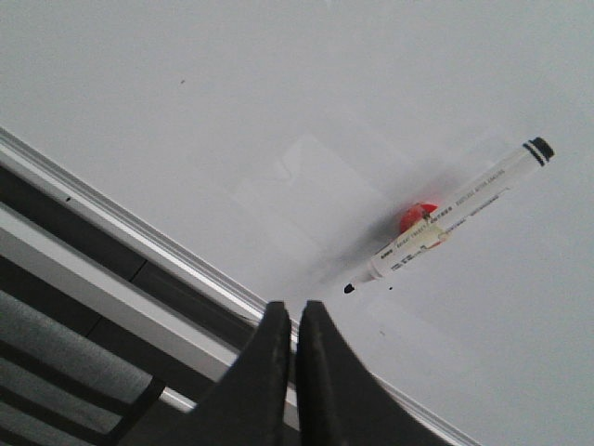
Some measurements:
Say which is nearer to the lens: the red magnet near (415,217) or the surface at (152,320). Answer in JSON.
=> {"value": "red magnet near (415,217)"}
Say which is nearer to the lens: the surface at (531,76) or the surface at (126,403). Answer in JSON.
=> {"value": "surface at (531,76)"}
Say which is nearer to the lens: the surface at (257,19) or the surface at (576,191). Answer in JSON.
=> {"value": "surface at (257,19)"}
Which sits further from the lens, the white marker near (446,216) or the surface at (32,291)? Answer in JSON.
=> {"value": "surface at (32,291)"}
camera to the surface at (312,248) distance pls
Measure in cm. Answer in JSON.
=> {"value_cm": 28.5}
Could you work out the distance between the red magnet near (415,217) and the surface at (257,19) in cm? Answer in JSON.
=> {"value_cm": 13.7}
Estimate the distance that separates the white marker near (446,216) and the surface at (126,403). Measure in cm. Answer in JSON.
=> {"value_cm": 26.2}
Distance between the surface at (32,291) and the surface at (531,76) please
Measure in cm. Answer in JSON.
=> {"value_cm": 32.9}
